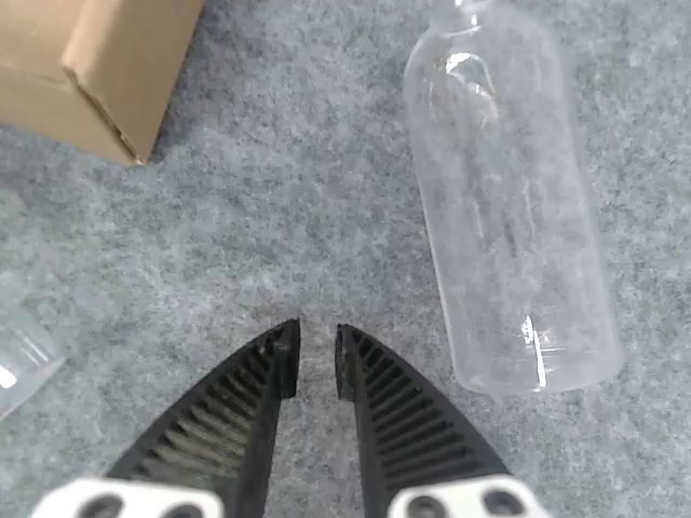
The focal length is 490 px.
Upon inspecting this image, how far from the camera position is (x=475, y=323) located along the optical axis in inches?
5.96

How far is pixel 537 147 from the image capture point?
160 millimetres

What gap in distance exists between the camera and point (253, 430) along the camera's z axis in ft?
0.293

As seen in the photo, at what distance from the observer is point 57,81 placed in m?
0.086

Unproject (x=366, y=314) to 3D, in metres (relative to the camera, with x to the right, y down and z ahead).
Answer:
(0.003, 0.016, 0.145)

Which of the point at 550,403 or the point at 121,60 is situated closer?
the point at 121,60

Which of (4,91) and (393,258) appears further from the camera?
(393,258)

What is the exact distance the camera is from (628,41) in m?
0.170

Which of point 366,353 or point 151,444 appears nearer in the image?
point 151,444

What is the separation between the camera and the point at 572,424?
0.155 metres

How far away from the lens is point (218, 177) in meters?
0.141

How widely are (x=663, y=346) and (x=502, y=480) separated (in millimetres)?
116

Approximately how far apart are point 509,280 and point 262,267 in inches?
3.03

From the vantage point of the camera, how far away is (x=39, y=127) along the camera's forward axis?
0.124 m

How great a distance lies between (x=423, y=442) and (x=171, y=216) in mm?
92

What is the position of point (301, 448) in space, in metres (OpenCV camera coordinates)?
(-0.015, 0.054, 0.139)

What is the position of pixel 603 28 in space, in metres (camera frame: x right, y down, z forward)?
(0.086, -0.080, 0.169)

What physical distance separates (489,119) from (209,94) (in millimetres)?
87

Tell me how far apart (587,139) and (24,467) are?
0.193 meters

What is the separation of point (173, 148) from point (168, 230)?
2.4cm

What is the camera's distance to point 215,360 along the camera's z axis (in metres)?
0.137
